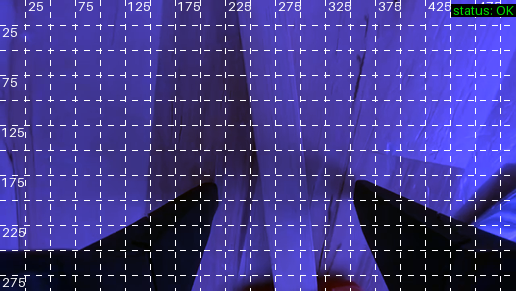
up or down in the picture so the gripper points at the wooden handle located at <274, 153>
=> up
